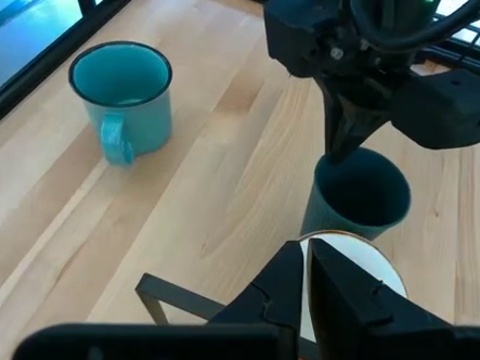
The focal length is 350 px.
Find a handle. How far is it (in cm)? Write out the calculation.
Location: (117, 150)
Endpoints: (107, 114), (122, 165)
Span in pixels = sqrt((122 - 107)**2 + (165 - 114)**2) = 53 px
Real span ~ 5.9 cm
Distance from the camera = focal length * real span / span in pixels = 350 * 5.9 / 53 = 39.0 cm
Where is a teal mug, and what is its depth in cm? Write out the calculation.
Location: (120, 72)
Endpoints: (105, 43), (156, 149)
Span in pixels = sqrt((156 - 105)**2 + (149 - 43)**2) = 118 px
Real span ~ 13.9 cm
Distance from the camera = focal length * real span / span in pixels = 350 * 13.9 / 118 = 41.2 cm
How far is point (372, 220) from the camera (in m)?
0.332
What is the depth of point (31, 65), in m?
0.494
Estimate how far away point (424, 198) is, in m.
0.497
